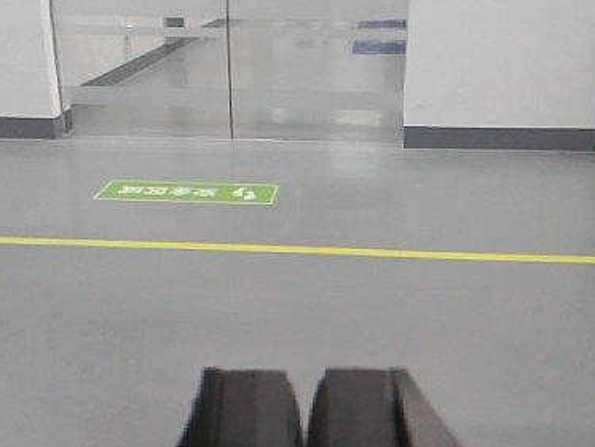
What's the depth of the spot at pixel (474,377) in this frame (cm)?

about 186.7 centimetres

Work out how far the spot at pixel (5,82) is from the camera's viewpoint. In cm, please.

about 395.9 centimetres

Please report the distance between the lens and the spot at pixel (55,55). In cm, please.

about 396.3 centimetres

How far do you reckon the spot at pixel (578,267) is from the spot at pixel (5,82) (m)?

about 2.895 metres

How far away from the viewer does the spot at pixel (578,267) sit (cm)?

about 246.1 centimetres

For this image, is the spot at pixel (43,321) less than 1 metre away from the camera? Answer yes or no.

no

